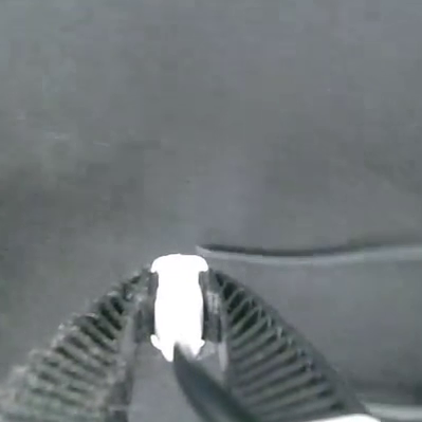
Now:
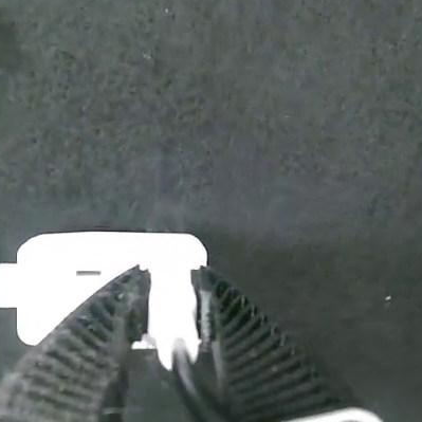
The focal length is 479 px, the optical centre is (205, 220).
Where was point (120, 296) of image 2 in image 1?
moved
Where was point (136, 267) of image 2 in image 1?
moved
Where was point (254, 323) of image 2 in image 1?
on the gripper
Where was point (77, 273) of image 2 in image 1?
out of view
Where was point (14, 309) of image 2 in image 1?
out of view
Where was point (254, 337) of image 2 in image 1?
on the gripper
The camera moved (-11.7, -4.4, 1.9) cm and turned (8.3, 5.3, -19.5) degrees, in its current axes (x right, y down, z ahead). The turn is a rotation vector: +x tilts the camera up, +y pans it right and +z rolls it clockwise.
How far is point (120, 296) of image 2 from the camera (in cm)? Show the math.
Match in image 1: it moved, so can't triangulate
Depth by eye ≈ 11.5 cm
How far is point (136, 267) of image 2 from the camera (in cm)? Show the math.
Match in image 1: it moved, so can't triangulate
Depth by eye ≈ 12.8 cm
